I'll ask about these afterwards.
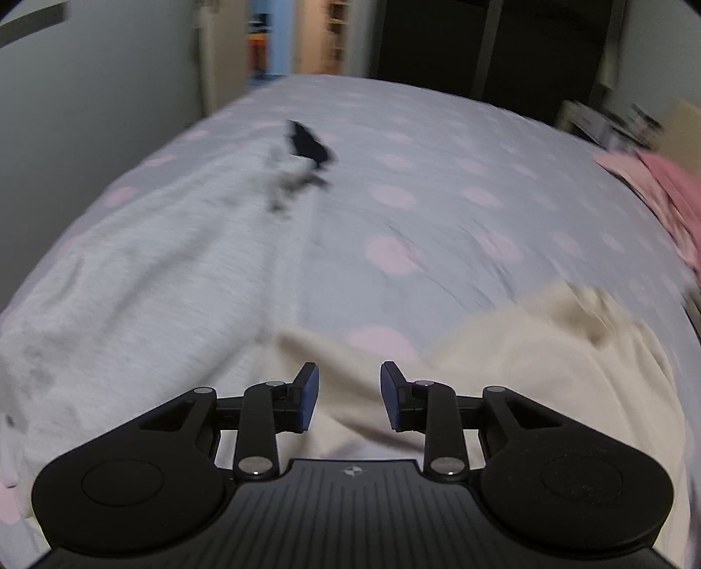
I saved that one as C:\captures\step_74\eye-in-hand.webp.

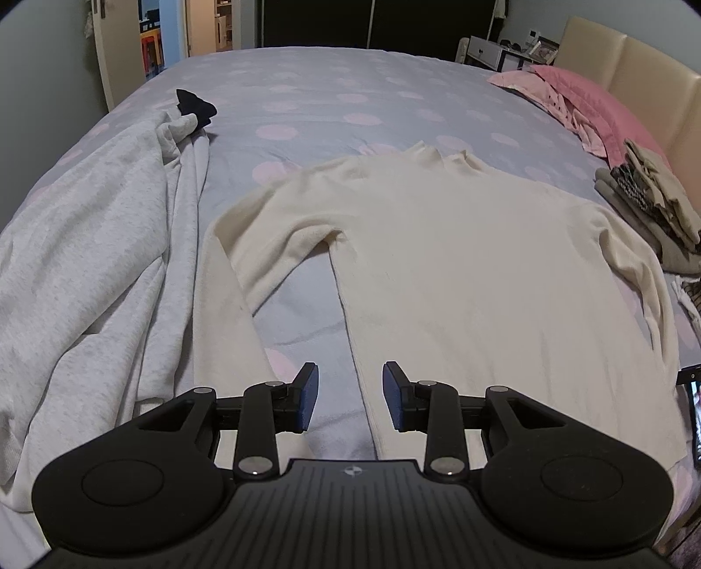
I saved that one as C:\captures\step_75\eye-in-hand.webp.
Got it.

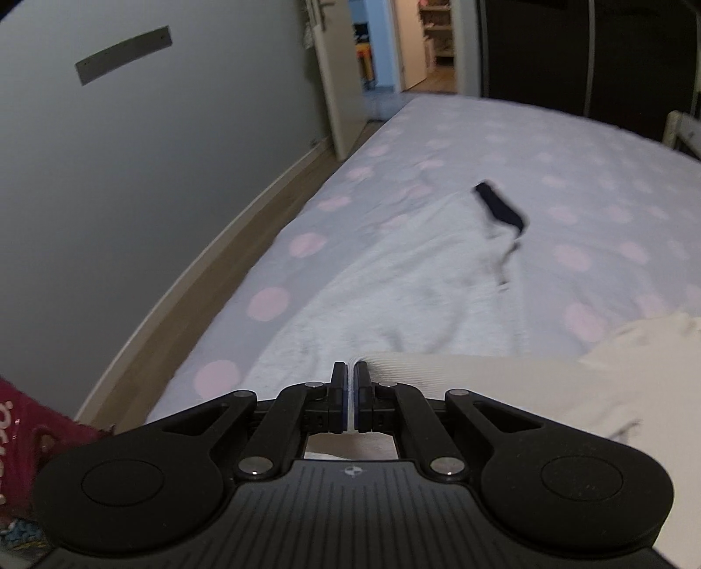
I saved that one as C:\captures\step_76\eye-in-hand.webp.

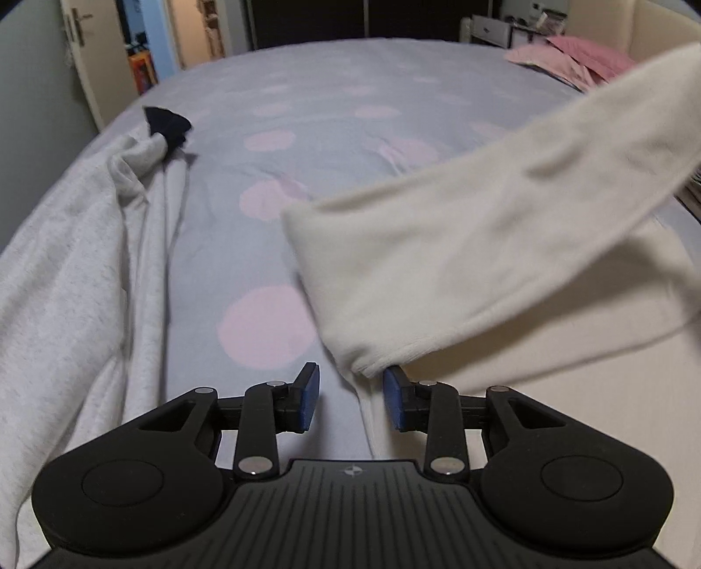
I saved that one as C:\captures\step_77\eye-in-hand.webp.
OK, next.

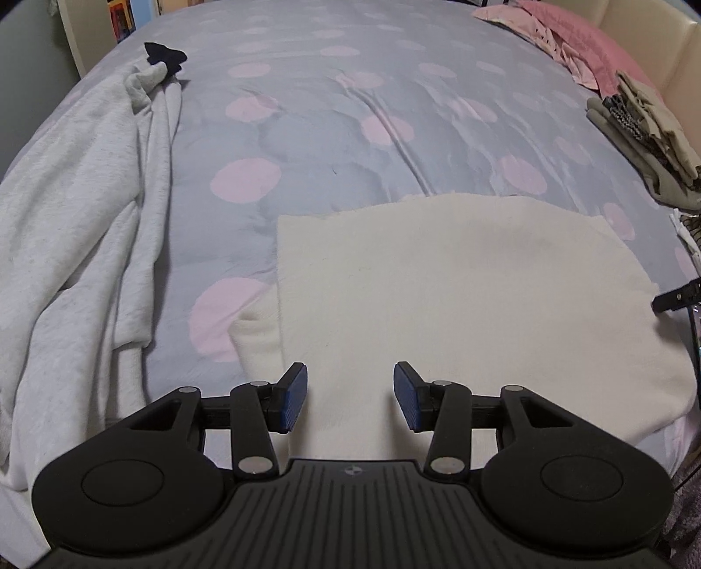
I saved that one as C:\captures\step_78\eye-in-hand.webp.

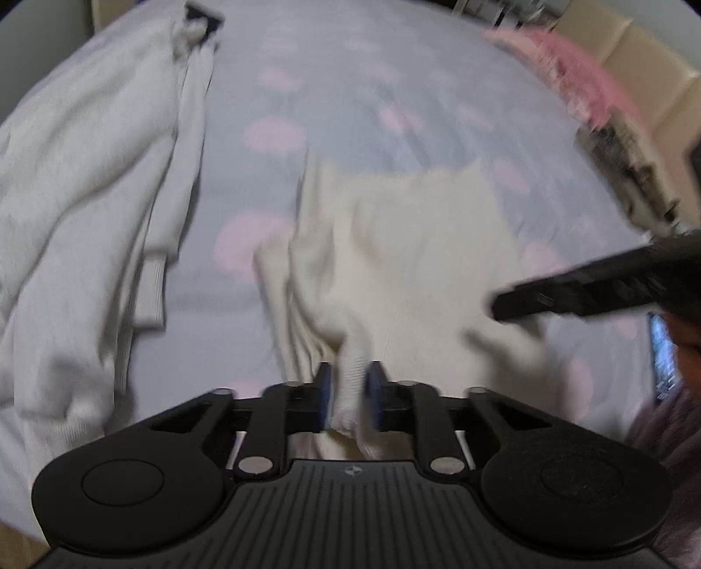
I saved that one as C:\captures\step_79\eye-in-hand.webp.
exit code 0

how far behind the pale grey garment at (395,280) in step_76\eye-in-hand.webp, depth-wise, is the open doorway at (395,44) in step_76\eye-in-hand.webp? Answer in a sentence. Along the optical axis, the open doorway at (395,44) in step_76\eye-in-hand.webp is offset behind the pale grey garment at (395,280) in step_76\eye-in-hand.webp by 229.7 cm.
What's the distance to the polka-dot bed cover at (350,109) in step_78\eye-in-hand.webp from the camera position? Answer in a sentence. The polka-dot bed cover at (350,109) in step_78\eye-in-hand.webp appears at a camera distance of 38.0 cm.
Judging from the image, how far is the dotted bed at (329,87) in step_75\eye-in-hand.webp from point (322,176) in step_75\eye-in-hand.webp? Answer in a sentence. The actual distance between the dotted bed at (329,87) in step_75\eye-in-hand.webp and point (322,176) in step_75\eye-in-hand.webp is close to 47.5 cm.
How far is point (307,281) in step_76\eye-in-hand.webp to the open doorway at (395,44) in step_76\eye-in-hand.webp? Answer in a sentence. The 3D distance between point (307,281) in step_76\eye-in-hand.webp and the open doorway at (395,44) in step_76\eye-in-hand.webp comes to 342.1 cm.
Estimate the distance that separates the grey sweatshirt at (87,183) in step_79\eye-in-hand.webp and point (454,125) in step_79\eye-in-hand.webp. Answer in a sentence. Taking depth into account, the grey sweatshirt at (87,183) in step_79\eye-in-hand.webp and point (454,125) in step_79\eye-in-hand.webp are 46.0 cm apart.
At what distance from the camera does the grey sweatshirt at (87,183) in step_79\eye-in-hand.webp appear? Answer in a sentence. The grey sweatshirt at (87,183) in step_79\eye-in-hand.webp is at a depth of 18.9 cm.
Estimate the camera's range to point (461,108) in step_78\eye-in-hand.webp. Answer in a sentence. The distance between the lens and point (461,108) in step_78\eye-in-hand.webp is 41.4 cm.
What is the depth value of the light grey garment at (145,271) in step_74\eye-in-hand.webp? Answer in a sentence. The light grey garment at (145,271) in step_74\eye-in-hand.webp is at a depth of 27.7 cm.
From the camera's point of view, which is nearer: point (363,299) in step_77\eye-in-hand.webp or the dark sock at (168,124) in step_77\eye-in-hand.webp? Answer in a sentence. Of point (363,299) in step_77\eye-in-hand.webp and the dark sock at (168,124) in step_77\eye-in-hand.webp, the shallower in depth is point (363,299) in step_77\eye-in-hand.webp.
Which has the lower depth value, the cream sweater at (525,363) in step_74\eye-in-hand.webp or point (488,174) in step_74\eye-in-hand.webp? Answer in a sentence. Checking the cream sweater at (525,363) in step_74\eye-in-hand.webp against point (488,174) in step_74\eye-in-hand.webp, the one with less depth is the cream sweater at (525,363) in step_74\eye-in-hand.webp.
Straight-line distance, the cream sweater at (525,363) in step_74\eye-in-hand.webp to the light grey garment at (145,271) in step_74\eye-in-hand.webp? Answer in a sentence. Measured point to point, the cream sweater at (525,363) in step_74\eye-in-hand.webp and the light grey garment at (145,271) in step_74\eye-in-hand.webp are 40.4 cm apart.
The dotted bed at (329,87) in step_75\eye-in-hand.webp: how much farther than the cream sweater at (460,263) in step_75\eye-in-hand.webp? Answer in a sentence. Behind the cream sweater at (460,263) in step_75\eye-in-hand.webp, at a greater camera distance, sits the dotted bed at (329,87) in step_75\eye-in-hand.webp, by 38.2 cm.
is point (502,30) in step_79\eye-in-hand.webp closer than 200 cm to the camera yes
